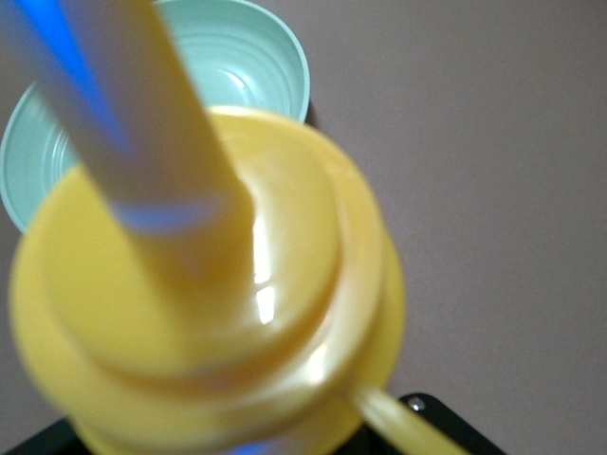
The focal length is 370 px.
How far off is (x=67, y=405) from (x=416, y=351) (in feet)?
0.458

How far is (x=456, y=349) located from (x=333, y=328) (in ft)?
0.383

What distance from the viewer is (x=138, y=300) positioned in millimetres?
73

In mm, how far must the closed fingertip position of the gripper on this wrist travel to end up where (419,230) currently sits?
96

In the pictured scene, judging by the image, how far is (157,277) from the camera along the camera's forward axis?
0.076 meters

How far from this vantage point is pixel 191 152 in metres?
0.084

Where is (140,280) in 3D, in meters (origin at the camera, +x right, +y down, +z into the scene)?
(-0.034, 0.011, 0.076)

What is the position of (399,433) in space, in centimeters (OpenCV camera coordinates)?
(2.7, 5.8, 10.4)

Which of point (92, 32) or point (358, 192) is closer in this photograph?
point (92, 32)

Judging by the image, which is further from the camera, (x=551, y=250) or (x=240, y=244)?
(x=551, y=250)

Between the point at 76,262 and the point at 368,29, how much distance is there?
0.816ft

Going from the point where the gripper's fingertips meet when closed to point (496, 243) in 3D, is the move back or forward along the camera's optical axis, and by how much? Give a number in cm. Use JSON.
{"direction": "forward", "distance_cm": 1.9}

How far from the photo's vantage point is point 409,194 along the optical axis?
7.91 inches

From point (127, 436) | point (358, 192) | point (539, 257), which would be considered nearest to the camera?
point (127, 436)

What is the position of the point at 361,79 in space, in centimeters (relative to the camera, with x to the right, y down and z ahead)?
(3.6, -9.8, 23.9)

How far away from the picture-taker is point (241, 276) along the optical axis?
2.97 inches

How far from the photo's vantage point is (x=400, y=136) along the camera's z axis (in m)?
0.217

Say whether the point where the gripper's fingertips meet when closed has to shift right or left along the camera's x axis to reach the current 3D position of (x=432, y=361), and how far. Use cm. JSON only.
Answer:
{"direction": "right", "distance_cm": 6.8}

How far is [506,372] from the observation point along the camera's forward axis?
159 mm

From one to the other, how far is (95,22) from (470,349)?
0.179 m

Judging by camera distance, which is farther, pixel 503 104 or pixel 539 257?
pixel 503 104

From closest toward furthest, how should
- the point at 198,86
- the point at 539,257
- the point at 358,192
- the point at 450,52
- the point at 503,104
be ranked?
the point at 358,192 < the point at 539,257 < the point at 503,104 < the point at 450,52 < the point at 198,86

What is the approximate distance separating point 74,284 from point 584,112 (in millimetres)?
252

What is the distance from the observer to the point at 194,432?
2.63 inches

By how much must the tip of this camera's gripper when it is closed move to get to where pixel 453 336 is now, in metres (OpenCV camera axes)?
(0.079, -0.010, 0.005)

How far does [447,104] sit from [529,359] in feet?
0.480

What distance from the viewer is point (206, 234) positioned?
77 millimetres
